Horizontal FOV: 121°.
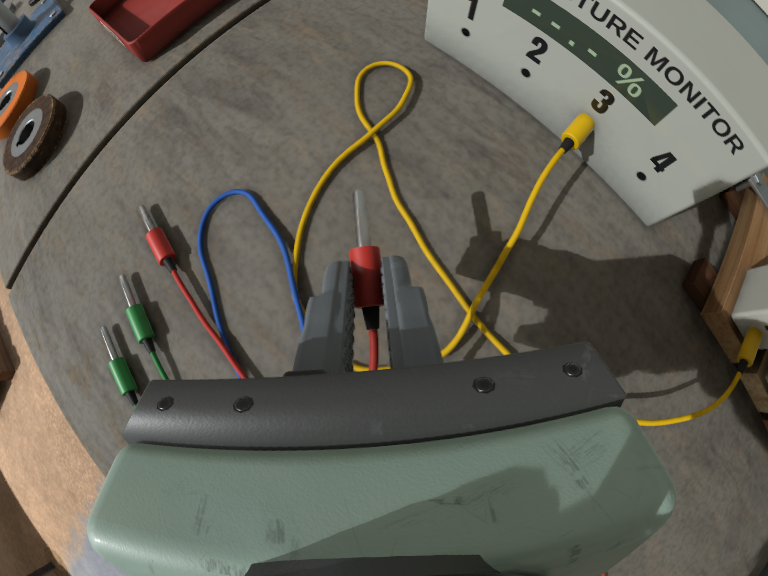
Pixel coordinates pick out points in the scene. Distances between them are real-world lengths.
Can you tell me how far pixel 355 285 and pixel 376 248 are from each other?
0.062 ft

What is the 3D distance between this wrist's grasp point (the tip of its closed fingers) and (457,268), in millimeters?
84

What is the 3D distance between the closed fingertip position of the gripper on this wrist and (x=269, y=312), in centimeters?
9.3

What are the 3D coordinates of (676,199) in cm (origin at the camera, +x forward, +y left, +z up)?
(18.4, -19.8, 6.0)

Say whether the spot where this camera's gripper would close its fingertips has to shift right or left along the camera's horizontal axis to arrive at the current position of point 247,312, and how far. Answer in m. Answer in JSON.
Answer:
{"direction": "left", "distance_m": 0.082}

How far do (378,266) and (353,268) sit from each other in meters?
0.011

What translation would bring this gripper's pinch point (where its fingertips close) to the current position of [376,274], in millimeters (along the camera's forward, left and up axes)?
(-7, -4, 1)

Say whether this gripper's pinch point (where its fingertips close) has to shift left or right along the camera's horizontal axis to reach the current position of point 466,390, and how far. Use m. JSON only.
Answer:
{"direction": "right", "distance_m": 0.024}

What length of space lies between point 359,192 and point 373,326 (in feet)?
0.204

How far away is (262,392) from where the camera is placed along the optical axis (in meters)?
0.073

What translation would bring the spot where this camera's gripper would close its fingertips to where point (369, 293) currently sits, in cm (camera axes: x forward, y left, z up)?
(-1.0, -0.1, -0.7)

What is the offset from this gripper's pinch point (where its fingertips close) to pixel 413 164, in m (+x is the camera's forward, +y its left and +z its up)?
(0.074, -0.028, 0.080)

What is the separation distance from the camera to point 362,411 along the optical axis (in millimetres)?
67

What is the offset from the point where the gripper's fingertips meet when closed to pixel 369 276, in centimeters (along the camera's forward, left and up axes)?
(-0.8, -0.1, 0.0)

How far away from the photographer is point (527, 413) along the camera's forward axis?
2.45 inches

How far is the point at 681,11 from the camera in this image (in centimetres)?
11.6

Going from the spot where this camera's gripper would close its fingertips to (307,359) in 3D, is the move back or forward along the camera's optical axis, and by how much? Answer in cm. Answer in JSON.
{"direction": "back", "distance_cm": 6.3}

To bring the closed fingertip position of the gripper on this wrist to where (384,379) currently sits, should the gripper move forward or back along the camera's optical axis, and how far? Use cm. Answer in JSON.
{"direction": "back", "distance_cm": 8.9}

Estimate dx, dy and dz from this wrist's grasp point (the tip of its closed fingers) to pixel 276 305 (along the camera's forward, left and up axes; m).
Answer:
(0.062, 0.062, -0.016)

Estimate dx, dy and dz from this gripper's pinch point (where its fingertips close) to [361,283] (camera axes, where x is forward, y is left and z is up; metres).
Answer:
(-0.008, 0.002, -0.003)
